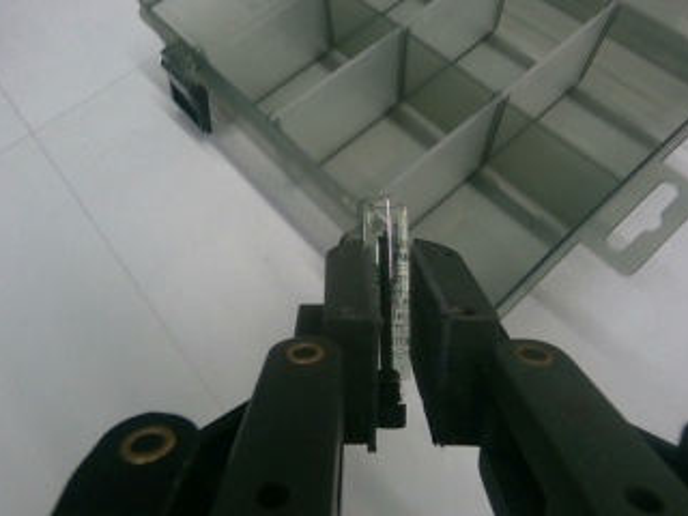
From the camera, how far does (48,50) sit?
0.808 feet

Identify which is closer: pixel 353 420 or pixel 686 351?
pixel 353 420

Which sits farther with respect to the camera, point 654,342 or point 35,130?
point 35,130

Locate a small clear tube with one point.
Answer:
[392,252]

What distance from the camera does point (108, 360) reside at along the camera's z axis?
6.90 inches

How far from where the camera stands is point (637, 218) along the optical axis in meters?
0.161

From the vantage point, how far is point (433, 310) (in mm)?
77

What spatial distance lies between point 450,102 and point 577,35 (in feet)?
0.160

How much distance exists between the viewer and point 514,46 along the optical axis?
22.0 centimetres

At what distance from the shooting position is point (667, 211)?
0.143 meters

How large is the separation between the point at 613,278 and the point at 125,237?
0.194 metres

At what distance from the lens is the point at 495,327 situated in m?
0.069

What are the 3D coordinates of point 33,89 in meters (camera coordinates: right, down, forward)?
(-0.158, -0.086, 0.236)

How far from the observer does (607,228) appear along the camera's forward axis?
142 mm

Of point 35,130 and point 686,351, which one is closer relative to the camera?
point 686,351

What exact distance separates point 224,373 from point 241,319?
0.021 metres

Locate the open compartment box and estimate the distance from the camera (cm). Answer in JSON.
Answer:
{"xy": [493, 130], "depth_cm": 16.8}

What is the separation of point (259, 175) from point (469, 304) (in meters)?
0.149

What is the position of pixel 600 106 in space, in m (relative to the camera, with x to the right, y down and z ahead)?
(0.112, -0.066, 0.201)
